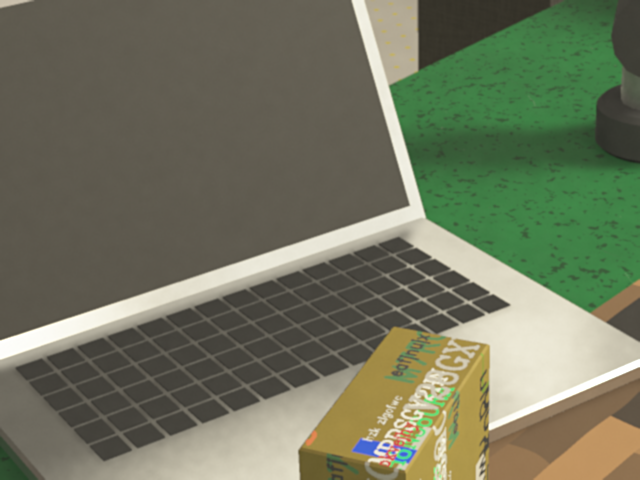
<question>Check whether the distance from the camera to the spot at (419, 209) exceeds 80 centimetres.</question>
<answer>yes</answer>
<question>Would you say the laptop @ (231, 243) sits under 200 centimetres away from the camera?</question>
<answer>yes</answer>
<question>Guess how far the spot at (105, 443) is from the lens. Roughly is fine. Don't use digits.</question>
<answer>seventy-eight centimetres</answer>
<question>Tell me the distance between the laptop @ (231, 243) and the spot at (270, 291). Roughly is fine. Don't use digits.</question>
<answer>four centimetres</answer>
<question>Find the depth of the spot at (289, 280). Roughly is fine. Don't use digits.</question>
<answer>ninety-three centimetres</answer>
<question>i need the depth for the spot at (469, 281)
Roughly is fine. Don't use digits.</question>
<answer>ninety-three centimetres</answer>
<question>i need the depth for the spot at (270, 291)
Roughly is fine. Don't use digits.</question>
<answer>ninety-two centimetres</answer>
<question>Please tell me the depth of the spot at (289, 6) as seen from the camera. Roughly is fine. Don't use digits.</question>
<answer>ninety-seven centimetres</answer>
